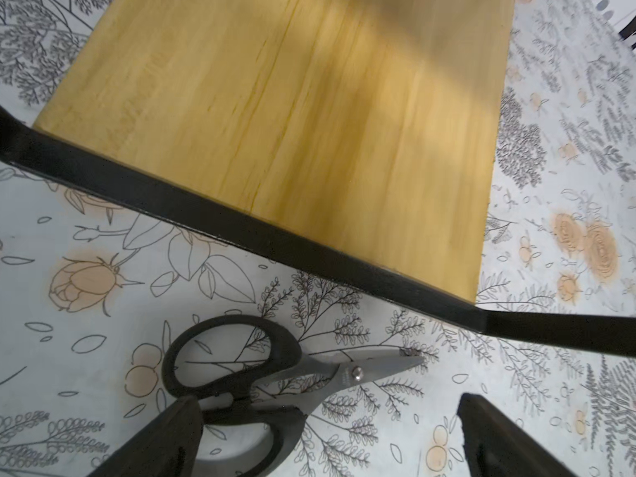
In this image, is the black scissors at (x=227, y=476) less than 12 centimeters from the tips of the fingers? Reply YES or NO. YES
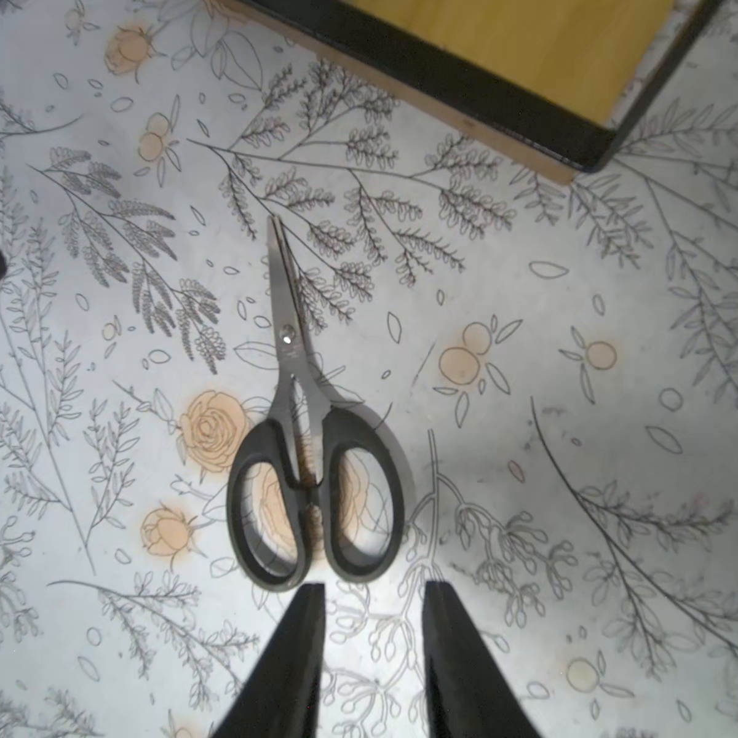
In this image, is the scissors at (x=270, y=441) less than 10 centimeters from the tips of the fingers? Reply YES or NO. YES
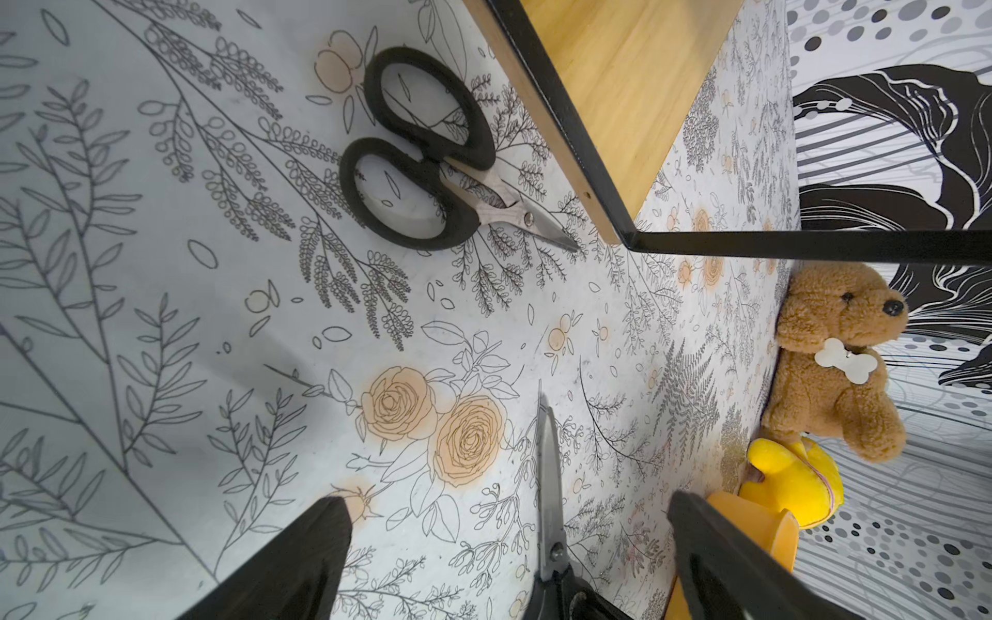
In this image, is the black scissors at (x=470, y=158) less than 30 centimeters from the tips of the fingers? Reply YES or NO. YES
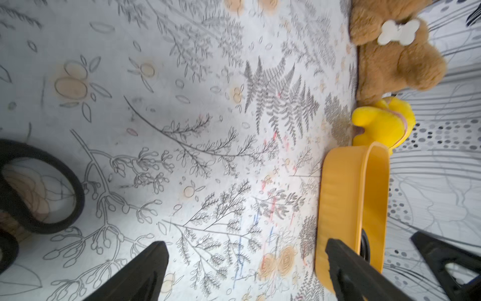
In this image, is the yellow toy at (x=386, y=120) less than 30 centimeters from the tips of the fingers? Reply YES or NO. NO
